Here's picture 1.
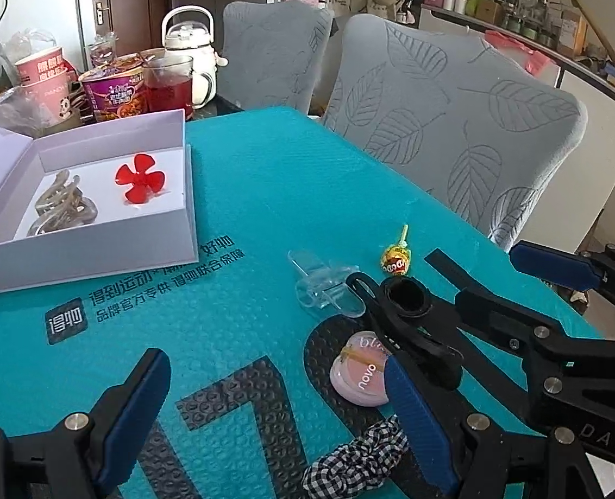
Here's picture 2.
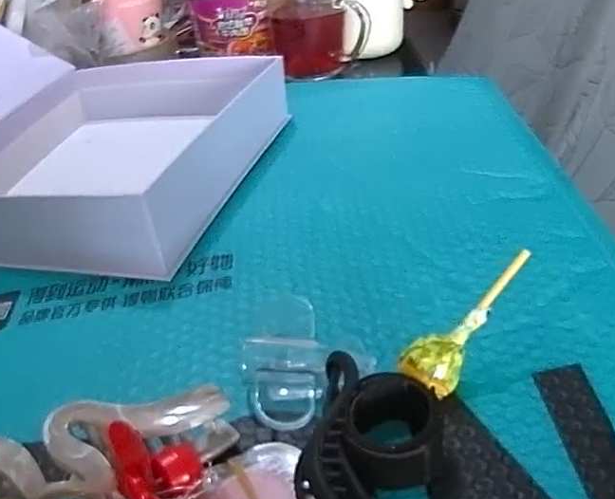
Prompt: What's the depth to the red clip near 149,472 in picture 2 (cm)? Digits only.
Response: 19.0

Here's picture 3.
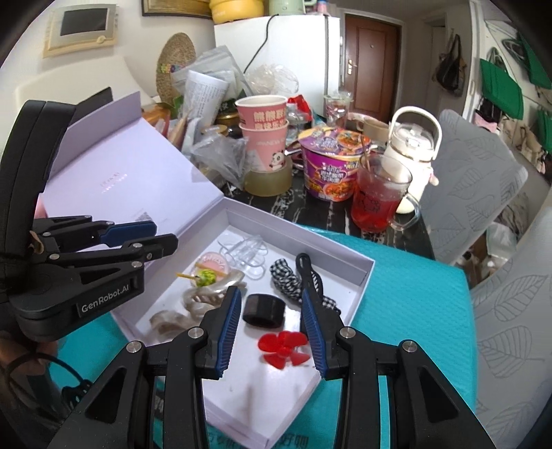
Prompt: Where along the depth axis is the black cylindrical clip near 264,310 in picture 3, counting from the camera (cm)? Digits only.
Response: 20.1

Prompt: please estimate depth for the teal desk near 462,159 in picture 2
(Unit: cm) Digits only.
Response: 40.3

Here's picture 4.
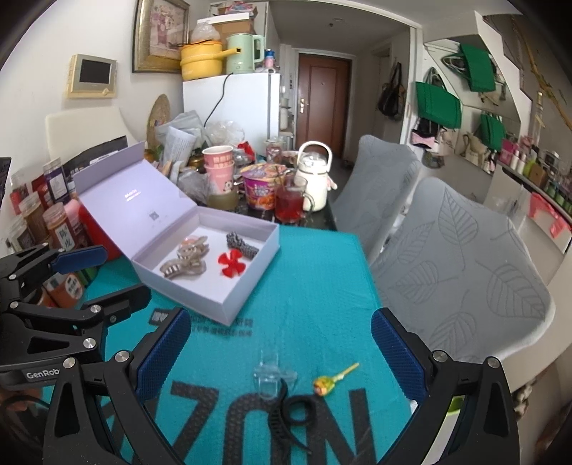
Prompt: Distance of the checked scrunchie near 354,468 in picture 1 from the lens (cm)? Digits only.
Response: 14.6

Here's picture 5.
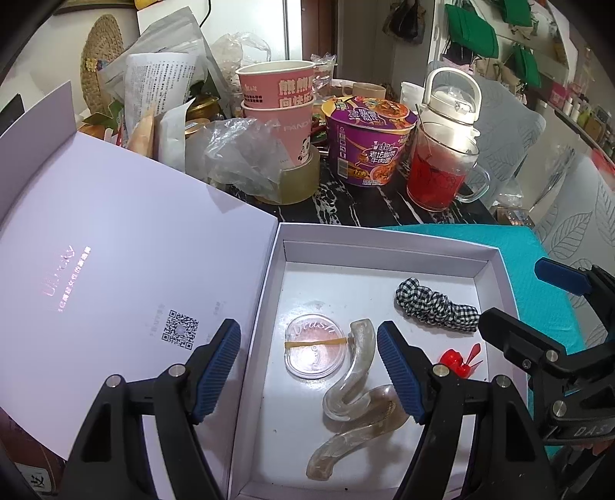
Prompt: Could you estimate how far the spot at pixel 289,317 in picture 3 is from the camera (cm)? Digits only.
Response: 22.9

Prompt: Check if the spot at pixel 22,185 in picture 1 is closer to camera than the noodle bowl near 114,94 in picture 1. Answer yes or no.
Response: yes

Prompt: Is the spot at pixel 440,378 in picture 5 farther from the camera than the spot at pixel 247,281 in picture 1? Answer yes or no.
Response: no

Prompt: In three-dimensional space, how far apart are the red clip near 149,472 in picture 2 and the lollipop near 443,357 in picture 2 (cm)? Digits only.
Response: 12.5

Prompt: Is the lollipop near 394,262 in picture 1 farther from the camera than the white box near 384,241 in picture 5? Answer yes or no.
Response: yes

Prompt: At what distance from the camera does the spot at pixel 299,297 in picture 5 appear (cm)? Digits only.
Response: 21.5

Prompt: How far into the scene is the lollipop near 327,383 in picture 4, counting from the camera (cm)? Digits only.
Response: 23.4

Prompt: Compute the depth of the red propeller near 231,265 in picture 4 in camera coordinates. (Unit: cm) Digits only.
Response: 40.4

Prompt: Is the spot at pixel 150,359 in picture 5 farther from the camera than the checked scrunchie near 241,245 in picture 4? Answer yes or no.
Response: no

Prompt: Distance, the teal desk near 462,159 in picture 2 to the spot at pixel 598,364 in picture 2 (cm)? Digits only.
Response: 20.3

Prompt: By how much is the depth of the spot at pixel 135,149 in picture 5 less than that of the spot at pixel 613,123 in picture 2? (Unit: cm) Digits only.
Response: 32.2

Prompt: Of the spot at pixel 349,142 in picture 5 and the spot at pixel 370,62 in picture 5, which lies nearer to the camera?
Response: spot at pixel 349,142 in picture 5

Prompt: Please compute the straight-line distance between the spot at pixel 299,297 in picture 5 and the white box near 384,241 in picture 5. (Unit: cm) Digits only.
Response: 9.2

